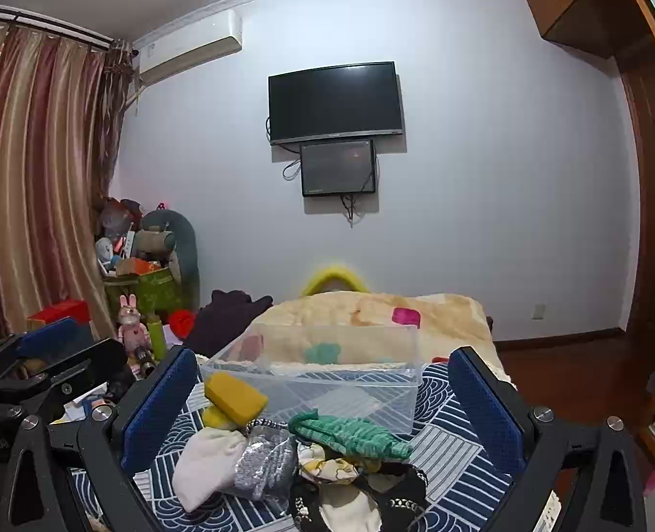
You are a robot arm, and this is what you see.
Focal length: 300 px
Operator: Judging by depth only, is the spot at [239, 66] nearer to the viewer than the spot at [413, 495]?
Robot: no
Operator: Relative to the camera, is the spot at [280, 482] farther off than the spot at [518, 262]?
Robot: no
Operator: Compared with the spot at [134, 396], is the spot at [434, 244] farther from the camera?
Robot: yes
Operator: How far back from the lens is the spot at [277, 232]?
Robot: 173 cm
